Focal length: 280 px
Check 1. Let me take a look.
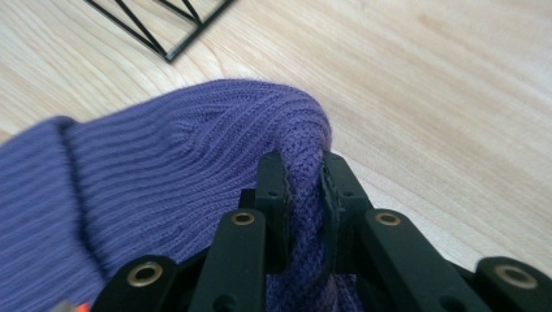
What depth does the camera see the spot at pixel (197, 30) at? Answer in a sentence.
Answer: The estimated depth of the spot at pixel (197, 30) from the camera is 19.4 cm.
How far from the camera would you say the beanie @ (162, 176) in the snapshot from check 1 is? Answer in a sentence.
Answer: The beanie @ (162, 176) in the snapshot from check 1 has a depth from the camera of 16.2 cm.
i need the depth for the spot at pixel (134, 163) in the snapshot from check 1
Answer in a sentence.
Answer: The range from the camera to the spot at pixel (134, 163) in the snapshot from check 1 is 16.5 cm.
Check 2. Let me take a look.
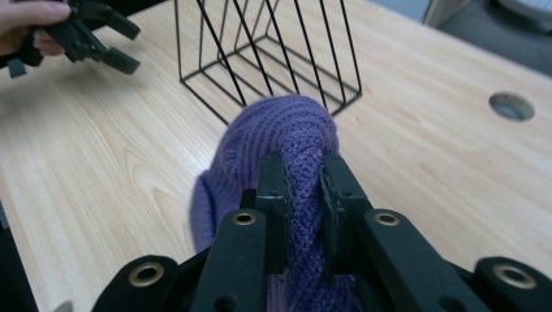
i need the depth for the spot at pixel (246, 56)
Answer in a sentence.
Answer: Along the camera's viewing axis, the spot at pixel (246, 56) is 42.0 cm out.
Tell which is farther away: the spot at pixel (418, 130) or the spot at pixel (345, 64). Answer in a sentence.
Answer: In this photo, of the spot at pixel (418, 130) and the spot at pixel (345, 64), the more distant one is the spot at pixel (345, 64).
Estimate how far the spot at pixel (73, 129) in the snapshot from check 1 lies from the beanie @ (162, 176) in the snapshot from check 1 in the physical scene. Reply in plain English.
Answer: Straight-line distance, the beanie @ (162, 176) in the snapshot from check 1 to the spot at pixel (73, 129) in the snapshot from check 1: 7.1 cm.
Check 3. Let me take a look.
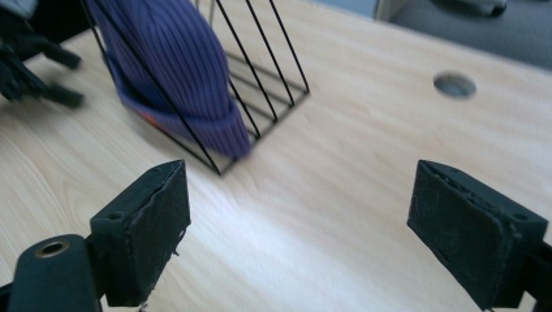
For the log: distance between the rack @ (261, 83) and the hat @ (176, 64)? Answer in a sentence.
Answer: Measured in 3D, the distance from the rack @ (261, 83) to the hat @ (176, 64) is 13.0 cm.
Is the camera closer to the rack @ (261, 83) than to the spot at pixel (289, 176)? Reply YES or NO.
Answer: NO
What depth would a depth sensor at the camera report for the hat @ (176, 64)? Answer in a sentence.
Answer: The camera sees the hat @ (176, 64) at a depth of 22.8 cm.
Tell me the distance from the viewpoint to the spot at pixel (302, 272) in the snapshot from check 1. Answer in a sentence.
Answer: By my estimate, the spot at pixel (302, 272) in the snapshot from check 1 is 8.6 cm from the camera.
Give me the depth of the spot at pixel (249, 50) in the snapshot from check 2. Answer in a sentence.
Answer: Along the camera's viewing axis, the spot at pixel (249, 50) in the snapshot from check 2 is 43.1 cm out.
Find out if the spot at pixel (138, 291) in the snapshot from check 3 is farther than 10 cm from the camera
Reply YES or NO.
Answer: NO
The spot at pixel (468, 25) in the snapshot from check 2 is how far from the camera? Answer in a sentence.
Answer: The depth of the spot at pixel (468, 25) in the snapshot from check 2 is 145.2 cm.
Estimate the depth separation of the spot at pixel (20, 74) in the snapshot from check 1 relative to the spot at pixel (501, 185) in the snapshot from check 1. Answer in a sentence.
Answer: Relative to the camera, the spot at pixel (20, 74) in the snapshot from check 1 is deeper than the spot at pixel (501, 185) in the snapshot from check 1 by 6.5 cm.
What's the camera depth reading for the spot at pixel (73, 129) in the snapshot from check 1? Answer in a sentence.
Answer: The camera is separated from the spot at pixel (73, 129) in the snapshot from check 1 by 17.9 cm.
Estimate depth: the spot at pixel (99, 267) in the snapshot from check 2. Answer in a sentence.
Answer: The depth at the spot at pixel (99, 267) in the snapshot from check 2 is 25.1 cm.
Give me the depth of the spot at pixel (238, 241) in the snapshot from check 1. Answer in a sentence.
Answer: The z-distance from the camera to the spot at pixel (238, 241) in the snapshot from check 1 is 6.2 cm.
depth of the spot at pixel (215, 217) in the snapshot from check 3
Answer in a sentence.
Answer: The z-distance from the camera to the spot at pixel (215, 217) in the snapshot from check 3 is 26.7 cm.
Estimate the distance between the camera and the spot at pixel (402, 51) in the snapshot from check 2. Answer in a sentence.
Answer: The camera is separated from the spot at pixel (402, 51) in the snapshot from check 2 by 41.6 cm.
